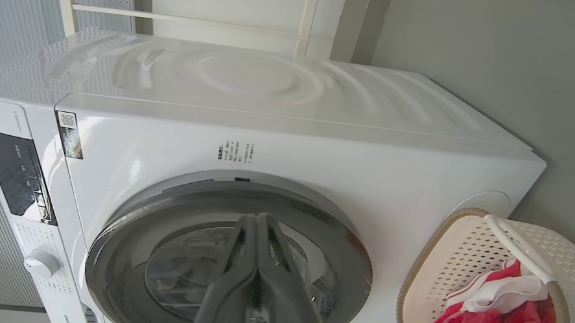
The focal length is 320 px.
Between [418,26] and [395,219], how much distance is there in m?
0.711

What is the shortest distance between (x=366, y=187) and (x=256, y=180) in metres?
0.158

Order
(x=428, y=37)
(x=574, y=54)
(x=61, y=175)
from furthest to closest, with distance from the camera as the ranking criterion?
(x=428, y=37)
(x=574, y=54)
(x=61, y=175)

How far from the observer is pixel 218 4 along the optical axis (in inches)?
45.81

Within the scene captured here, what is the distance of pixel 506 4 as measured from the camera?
68.9 cm

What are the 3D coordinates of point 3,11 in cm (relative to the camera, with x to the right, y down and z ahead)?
(-99.0, -53.5, 103.4)

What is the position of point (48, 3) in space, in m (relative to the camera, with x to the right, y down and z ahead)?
(-0.822, -0.552, 1.051)

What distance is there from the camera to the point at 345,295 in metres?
0.512

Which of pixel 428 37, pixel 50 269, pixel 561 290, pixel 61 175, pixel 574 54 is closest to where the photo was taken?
pixel 561 290

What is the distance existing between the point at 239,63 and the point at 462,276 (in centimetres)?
55.3

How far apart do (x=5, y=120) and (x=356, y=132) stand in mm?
467

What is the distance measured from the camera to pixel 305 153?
439 mm

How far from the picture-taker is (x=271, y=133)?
1.400ft

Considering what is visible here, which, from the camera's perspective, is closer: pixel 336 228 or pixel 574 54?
pixel 336 228

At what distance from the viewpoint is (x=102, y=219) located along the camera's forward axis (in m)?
0.442

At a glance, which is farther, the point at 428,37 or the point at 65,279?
the point at 428,37

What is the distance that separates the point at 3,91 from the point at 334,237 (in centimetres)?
49.8

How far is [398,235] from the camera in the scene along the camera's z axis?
0.510m

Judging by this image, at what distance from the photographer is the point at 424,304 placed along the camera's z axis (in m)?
0.564

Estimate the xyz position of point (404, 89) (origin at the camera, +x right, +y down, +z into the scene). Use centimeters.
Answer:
(23.4, -14.4, 70.1)

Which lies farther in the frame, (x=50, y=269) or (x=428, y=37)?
(x=428, y=37)

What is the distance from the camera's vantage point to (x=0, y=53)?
1.084 metres

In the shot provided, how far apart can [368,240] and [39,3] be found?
1.307 metres
